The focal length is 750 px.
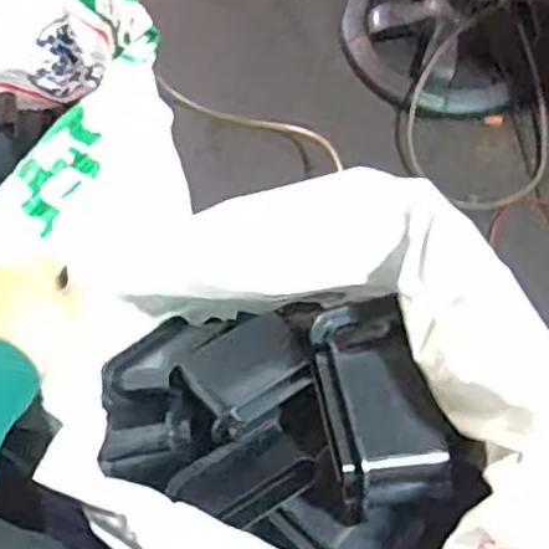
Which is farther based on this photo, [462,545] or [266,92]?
[266,92]

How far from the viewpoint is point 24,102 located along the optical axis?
2.991ft

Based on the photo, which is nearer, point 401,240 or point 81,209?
point 401,240

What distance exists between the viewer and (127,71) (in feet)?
2.217

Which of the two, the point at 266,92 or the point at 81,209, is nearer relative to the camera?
the point at 81,209

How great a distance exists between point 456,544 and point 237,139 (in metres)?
0.897

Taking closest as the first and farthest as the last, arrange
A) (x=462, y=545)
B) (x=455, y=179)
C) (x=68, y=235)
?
1. (x=462, y=545)
2. (x=68, y=235)
3. (x=455, y=179)

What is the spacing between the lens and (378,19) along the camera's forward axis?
1.422 meters

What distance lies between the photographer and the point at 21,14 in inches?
29.77

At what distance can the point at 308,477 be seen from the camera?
0.591 meters

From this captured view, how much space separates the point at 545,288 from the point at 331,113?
490mm

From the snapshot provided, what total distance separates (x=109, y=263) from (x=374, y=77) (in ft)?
2.841

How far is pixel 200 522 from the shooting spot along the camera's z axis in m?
0.533

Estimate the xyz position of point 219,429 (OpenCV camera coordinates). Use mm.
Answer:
(-44, 123, 591)

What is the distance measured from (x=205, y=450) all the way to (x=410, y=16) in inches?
41.34

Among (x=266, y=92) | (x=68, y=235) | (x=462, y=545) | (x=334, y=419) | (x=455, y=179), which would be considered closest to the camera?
(x=462, y=545)

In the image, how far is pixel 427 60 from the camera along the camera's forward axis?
133.9 centimetres

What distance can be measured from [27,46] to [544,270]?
918 mm

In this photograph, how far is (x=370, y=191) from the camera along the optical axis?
0.594 metres

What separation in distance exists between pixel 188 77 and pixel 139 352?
0.978 m

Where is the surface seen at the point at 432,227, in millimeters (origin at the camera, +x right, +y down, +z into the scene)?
(118, -35, 563)

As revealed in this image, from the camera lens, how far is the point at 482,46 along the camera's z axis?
1500 millimetres

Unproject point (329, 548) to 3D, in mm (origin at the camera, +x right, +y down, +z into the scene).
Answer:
(41, 205, 561)
